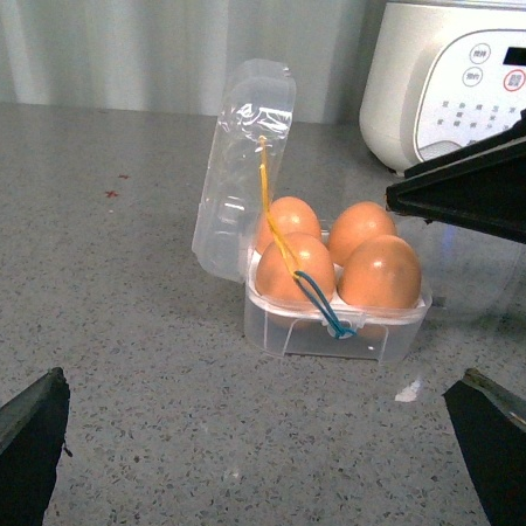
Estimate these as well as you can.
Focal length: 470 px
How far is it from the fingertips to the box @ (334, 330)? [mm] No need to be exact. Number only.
139

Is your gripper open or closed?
It's open.

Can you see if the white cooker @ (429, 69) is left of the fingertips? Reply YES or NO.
NO

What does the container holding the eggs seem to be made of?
Clear plastic.

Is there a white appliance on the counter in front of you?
Yes, there is.

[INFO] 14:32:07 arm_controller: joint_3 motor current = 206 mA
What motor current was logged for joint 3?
The log gives a motor current of 206 mA for joint 3.

